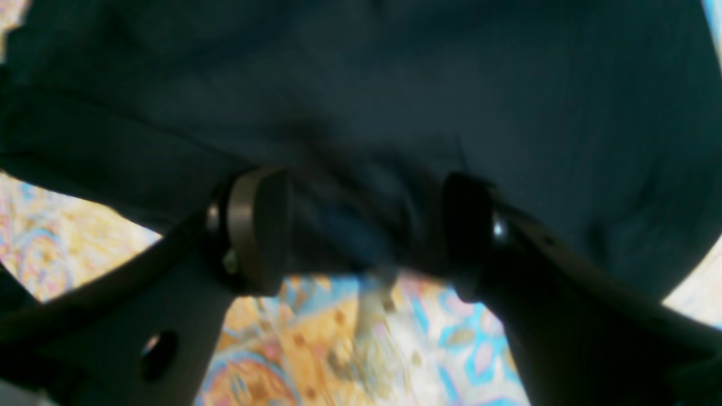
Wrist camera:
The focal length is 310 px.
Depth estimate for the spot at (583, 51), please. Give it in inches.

That's 6.3 inches.

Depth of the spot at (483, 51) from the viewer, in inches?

It's roughly 6.9 inches from the lens.

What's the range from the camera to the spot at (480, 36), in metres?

Looks like 0.176 metres.

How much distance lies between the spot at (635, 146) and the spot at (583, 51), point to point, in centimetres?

They're about 5.6 centimetres apart.

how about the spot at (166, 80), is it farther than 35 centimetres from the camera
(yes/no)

No.

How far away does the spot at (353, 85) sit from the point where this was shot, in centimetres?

About 20.0 centimetres.

